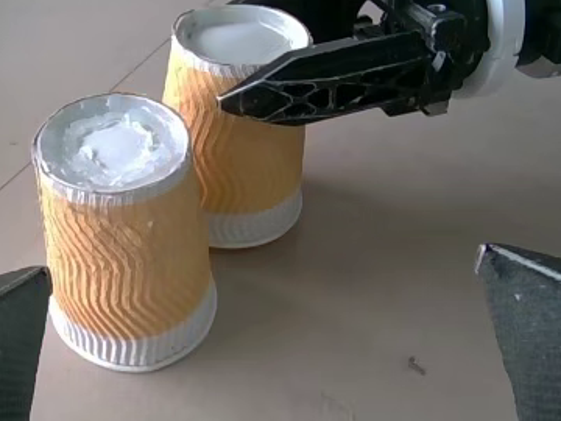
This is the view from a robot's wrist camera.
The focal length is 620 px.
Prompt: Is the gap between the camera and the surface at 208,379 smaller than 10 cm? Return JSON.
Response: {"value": false}

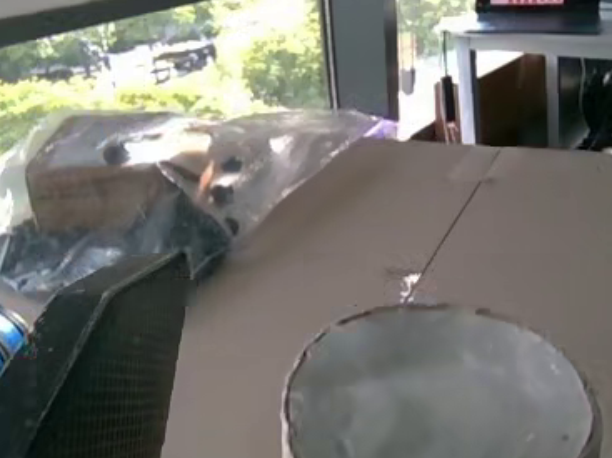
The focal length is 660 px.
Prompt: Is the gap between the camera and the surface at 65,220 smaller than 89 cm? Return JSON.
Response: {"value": true}

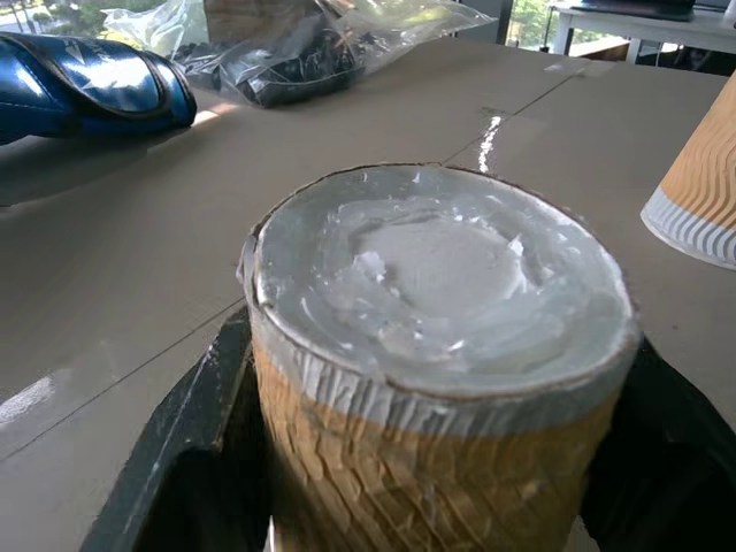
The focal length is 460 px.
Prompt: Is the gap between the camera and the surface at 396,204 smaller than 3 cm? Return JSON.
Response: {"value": false}

